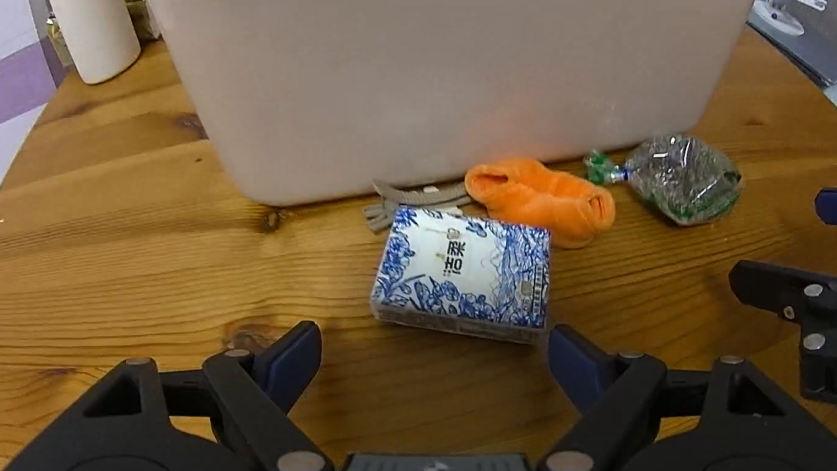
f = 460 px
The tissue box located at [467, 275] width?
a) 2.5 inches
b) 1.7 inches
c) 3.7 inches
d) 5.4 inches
a) 2.5 inches
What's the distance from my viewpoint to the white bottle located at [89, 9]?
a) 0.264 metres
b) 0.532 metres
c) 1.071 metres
a) 0.264 metres
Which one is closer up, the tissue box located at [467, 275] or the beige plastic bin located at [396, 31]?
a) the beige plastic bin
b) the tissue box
a) the beige plastic bin
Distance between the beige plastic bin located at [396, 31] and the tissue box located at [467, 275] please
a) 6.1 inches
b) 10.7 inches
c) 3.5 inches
c) 3.5 inches
